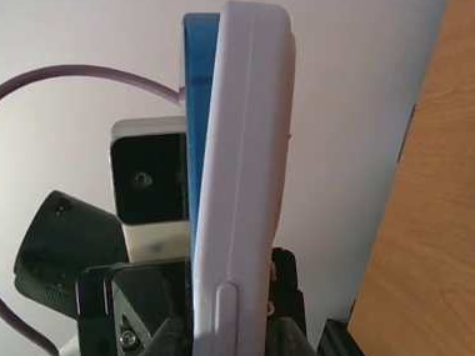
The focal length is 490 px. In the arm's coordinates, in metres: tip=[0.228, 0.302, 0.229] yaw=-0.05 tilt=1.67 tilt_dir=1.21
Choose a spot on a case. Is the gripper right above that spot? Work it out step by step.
Case: pixel (244, 185)
Going straight down, the gripper lands: right of the picture
Gap right in the picture ≈ 0.032 m (measured in the arm's xy plane; from this camera angle, the point appears left of the landing spot)
Gap up in the picture ≈ -0.015 m
Picture right, in the arm's axes = (cos(yaw), sin(yaw)) = (cos(-0.05), sin(-0.05)) = (0.999, -0.050)
Picture up, in the arm's axes = (-sin(yaw), cos(yaw)) = (0.050, 0.999)
Move = gap right × picture right + gap up × picture up = 0.032 × (0.999, -0.050) + (-0.015) × (0.050, 0.999) = (0.031, -0.017) m
Target = tip + move = (0.228, 0.302) + (0.031, -0.017) = (0.259, 0.285) m
Length of the move = √(0.031² + (-0.017)²) = 0.035 m
Lined up (within 0.02 m)? 0.035 ≥ 0.02, so no
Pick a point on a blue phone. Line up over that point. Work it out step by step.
Blue phone: pixel (201, 85)
Going straight down, the gripper lands: right of the picture
Gap right in the picture ≈ 0.044 m (measured in the arm's xy plane; from this camera angle, the point appears left of the landing spot)
Gap up in the picture ≈ -0.002 m
Picture right, in the arm's axes = (cos(yaw), sin(yaw)) = (cos(-0.05), sin(-0.05)) = (0.999, -0.050)
Picture up, in the arm's axes = (-sin(yaw), cos(yaw)) = (0.050, 0.999)
Move = gap right × picture right + gap up × picture up = 0.044 × (0.999, -0.050) + (-0.002) × (0.050, 0.999) = (0.044, -0.004) m
Target = tip + move = (0.228, 0.302) + (0.044, -0.004) = (0.272, 0.298) m
Length of the move = √(0.044² + (-0.004)²) = 0.044 m
Lined up already (within 0.02 m)? 0.044 ≥ 0.02, so no
